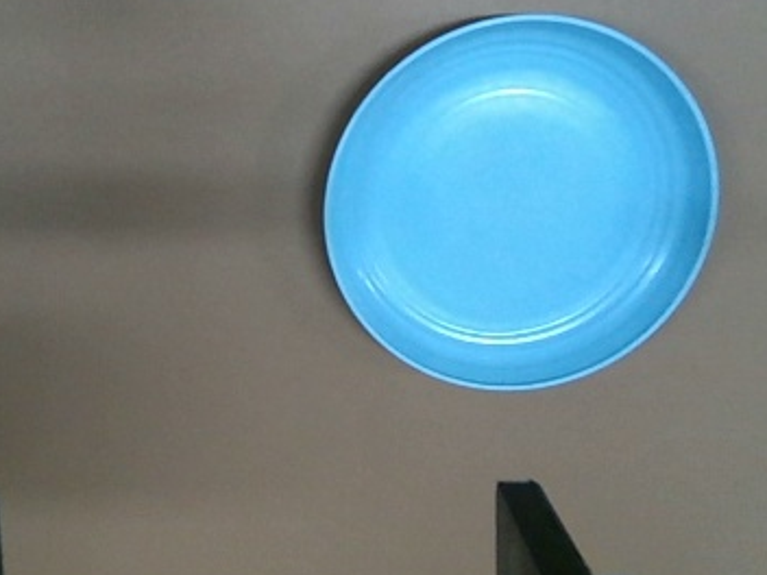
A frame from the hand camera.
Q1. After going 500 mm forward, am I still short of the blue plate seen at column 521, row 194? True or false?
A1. false

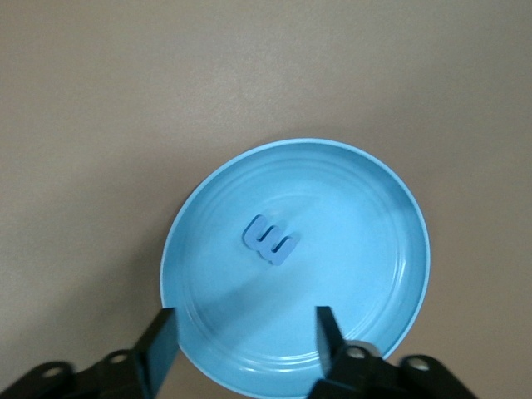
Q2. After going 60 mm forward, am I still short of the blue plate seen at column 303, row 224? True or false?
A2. true

